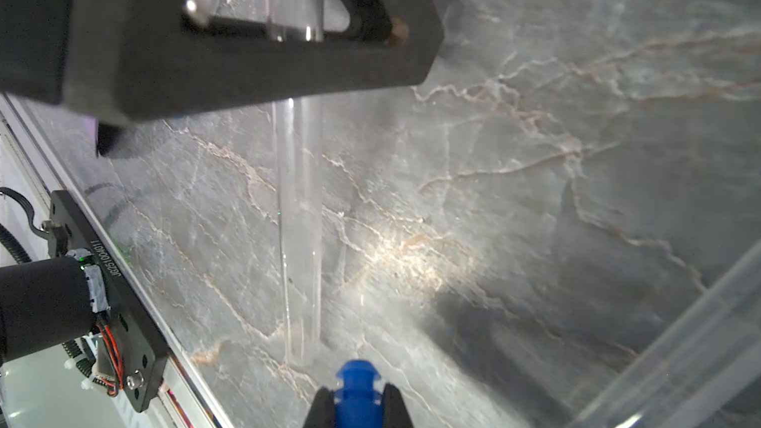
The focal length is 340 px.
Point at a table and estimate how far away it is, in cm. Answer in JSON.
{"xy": [546, 135], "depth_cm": 9.4}
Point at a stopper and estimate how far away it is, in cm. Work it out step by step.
Pixel: (358, 426)
Edges: (335, 408), (381, 407)
Size in the image = sqrt((381 - 335)^2 + (408 - 407)^2) = 46 px
Real size: about 1.1 cm
Distance from the camera = focal length * real size / size in the image = 340 * 1.1 / 46 = 8.1 cm
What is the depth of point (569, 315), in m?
0.096
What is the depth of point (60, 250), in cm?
29.9
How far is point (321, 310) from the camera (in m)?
0.149
